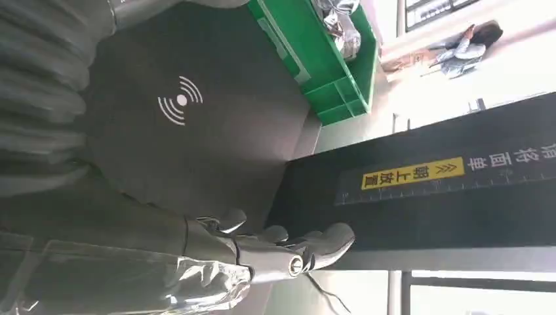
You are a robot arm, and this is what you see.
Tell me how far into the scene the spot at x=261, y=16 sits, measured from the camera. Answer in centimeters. about 41.3 cm
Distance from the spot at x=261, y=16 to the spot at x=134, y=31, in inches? about 8.7 in
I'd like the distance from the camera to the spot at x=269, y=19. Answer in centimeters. about 41.4 cm
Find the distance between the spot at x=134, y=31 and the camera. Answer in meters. about 0.241 m
